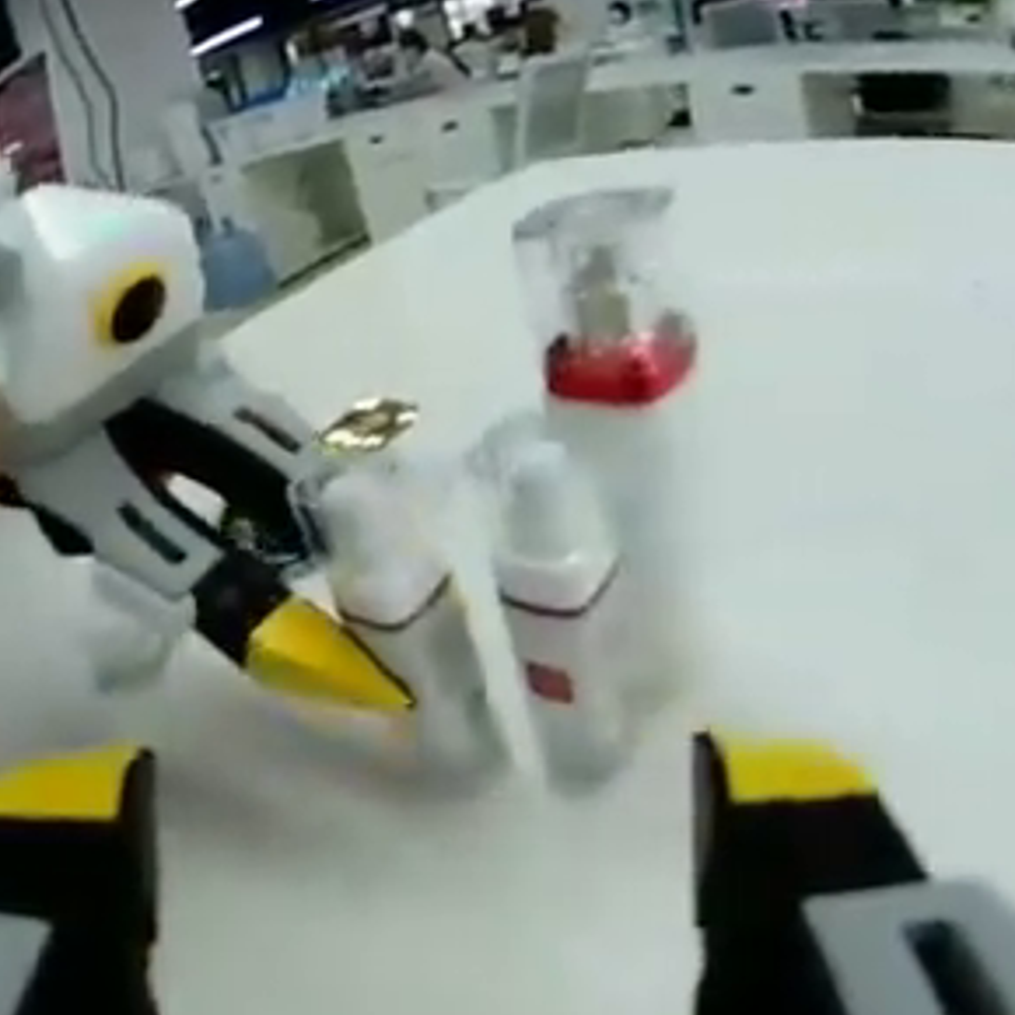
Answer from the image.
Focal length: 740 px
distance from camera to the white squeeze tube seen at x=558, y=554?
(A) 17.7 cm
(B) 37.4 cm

(A)

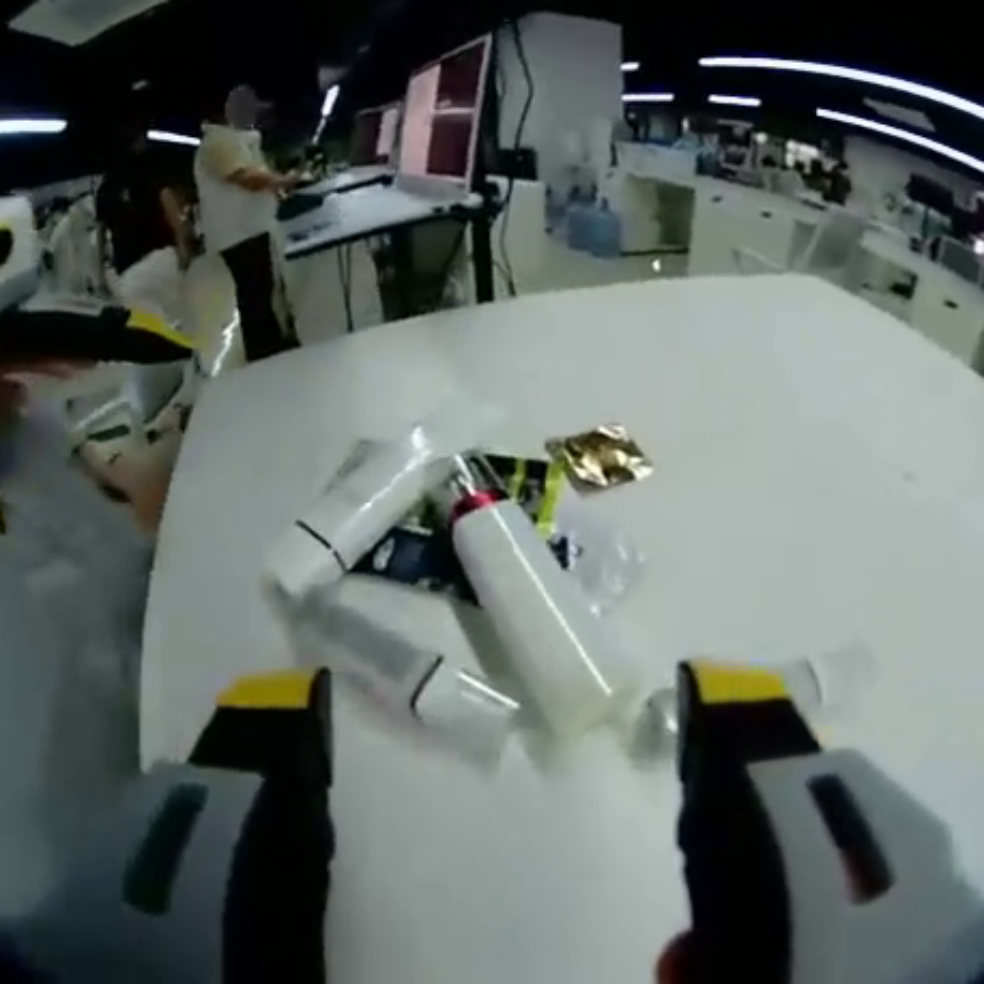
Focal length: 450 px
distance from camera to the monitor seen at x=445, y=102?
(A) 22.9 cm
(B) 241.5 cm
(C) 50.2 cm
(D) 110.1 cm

(C)

